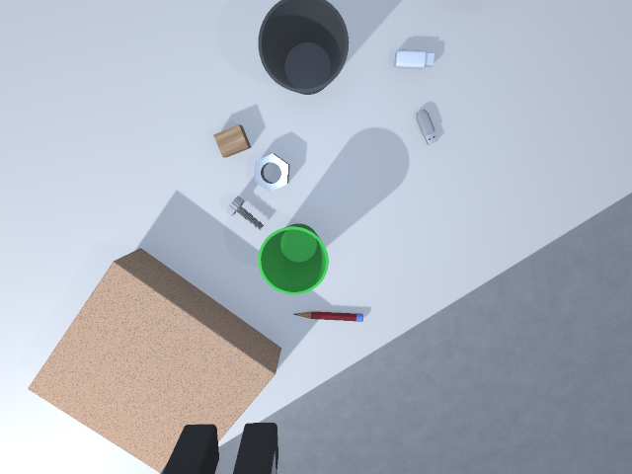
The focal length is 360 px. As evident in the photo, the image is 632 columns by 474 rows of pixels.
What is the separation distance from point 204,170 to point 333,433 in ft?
4.68

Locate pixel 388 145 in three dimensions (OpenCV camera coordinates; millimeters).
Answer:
(86, -108, 430)

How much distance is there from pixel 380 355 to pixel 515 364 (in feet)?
1.76

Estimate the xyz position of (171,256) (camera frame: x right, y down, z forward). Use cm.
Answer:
(-18.6, 2.5, 46.5)

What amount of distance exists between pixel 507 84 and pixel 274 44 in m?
0.27

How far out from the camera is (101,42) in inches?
16.31

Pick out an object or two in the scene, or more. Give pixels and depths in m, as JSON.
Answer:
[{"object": "USB stick", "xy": [427, 126], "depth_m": 0.415}, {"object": "nut", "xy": [260, 172], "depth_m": 0.420}, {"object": "bolt", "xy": [242, 211], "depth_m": 0.436}, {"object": "plug", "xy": [413, 59], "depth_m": 0.397}, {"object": "block", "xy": [232, 140], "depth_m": 0.415}, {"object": "cup", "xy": [293, 260], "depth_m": 0.458}]

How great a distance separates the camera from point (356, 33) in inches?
15.97

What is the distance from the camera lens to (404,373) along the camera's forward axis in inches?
57.46

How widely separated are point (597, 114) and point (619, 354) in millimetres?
1451

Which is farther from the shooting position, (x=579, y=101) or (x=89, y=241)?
(x=89, y=241)

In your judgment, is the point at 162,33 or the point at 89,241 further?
the point at 89,241

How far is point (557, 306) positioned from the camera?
1385 mm

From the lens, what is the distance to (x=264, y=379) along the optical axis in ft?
1.41

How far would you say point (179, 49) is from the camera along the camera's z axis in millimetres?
414

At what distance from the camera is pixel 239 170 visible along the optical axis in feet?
1.45

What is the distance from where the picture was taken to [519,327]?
1.41 m
